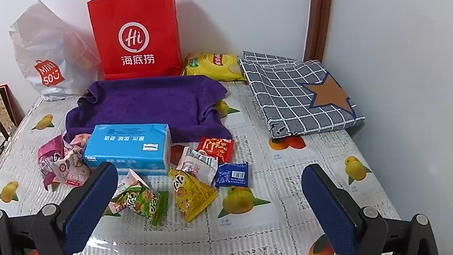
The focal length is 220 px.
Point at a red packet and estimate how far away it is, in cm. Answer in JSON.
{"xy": [220, 148], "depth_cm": 39.5}
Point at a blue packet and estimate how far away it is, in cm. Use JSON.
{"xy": [230, 173], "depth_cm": 35.3}
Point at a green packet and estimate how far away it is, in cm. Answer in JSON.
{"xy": [138, 197], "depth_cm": 28.5}
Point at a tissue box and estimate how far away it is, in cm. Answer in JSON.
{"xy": [139, 148], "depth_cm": 34.6}
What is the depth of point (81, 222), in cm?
6.6
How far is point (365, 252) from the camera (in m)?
0.04
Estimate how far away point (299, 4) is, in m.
0.63
